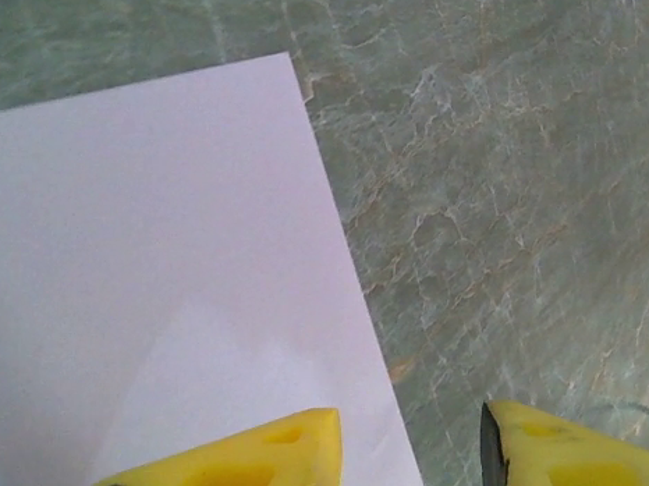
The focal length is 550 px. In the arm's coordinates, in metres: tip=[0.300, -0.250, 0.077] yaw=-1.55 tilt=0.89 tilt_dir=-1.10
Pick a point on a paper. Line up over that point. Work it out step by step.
Paper: at (165, 302)
Going straight down, the gripper lands at: (223, 351)
Error right in the image ≈ -0.014 m
Error up in the image ≈ 0.015 m
Image right, in the arm's axes = (cos(yaw), sin(yaw)) = (cos(-1.55), sin(-1.55)) = (0.021, -1.000)
Image up, in the arm's axes = (-sin(yaw), cos(yaw)) = (1.000, 0.021)
Move = error right × image right + error up × image up = -0.014 × (0.021, -1.000) + 0.015 × (1.000, 0.021) = (0.015, 0.014) m
Goal = tip + move = (0.300, -0.250) + (0.015, 0.014) = (0.315, -0.236) m
Distance to move = √(0.015² + 0.014²) = 0.021 m
Lined up before the move (within 0.02 m)? 0.021 ≥ 0.02, so no
